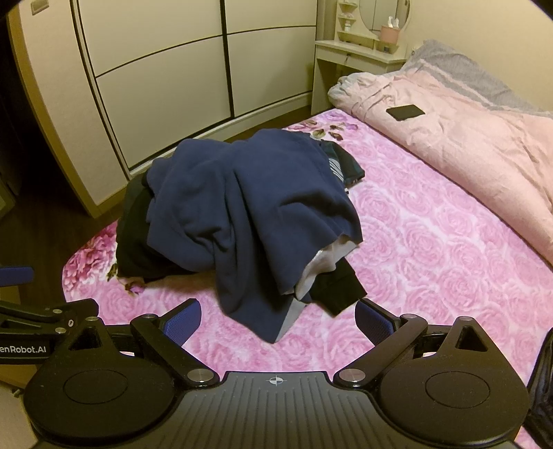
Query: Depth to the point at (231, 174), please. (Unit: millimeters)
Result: 398
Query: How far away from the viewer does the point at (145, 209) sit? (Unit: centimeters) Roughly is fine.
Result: 45
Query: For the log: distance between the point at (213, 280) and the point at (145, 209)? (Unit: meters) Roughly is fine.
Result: 0.19
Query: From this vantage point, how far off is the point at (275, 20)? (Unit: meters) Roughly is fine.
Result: 1.26
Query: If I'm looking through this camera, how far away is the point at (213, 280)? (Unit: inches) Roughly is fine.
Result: 19
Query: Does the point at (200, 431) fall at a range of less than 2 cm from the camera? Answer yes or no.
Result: No
